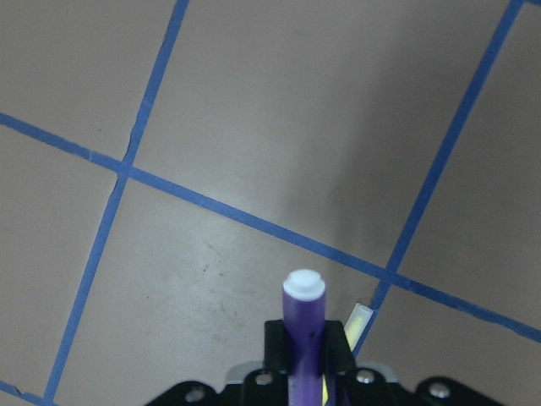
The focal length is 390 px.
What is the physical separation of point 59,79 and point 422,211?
1.046 ft

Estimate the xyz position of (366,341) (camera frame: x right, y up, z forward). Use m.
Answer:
(0.081, -0.119, 0.340)

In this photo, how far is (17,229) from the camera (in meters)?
0.345

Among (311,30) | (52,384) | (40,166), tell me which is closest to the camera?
(311,30)

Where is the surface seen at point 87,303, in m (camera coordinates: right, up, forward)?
(-0.166, -0.088, 0.351)

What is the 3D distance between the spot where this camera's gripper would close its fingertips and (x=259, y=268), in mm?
178

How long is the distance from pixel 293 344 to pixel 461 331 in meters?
0.252

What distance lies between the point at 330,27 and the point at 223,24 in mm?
84

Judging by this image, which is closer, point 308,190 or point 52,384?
point 308,190

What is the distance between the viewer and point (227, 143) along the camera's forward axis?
0.324m

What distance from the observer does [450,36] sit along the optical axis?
0.301 m

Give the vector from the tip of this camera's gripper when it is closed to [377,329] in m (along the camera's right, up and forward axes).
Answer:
(0.078, -0.050, 0.178)

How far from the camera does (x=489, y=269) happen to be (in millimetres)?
325

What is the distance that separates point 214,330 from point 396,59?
0.272 meters

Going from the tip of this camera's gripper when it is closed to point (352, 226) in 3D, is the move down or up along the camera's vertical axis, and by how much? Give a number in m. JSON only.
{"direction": "up", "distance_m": 0.039}

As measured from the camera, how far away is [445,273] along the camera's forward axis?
0.327m

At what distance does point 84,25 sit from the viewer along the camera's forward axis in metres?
0.317

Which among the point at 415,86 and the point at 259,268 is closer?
the point at 415,86

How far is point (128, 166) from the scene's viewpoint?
332mm

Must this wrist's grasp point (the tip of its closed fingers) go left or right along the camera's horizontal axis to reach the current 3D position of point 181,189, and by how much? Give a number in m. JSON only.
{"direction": "left", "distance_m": 0.090}

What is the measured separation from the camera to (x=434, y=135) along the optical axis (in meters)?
0.312

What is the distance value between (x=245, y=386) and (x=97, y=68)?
0.300 m

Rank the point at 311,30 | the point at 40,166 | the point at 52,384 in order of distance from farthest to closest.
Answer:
the point at 52,384 → the point at 40,166 → the point at 311,30

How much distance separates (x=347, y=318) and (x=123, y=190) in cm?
22.1

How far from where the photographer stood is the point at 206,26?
0.311m

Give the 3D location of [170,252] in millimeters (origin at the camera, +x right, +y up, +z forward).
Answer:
(-89, -41, 340)

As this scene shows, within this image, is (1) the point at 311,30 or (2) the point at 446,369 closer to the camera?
(1) the point at 311,30
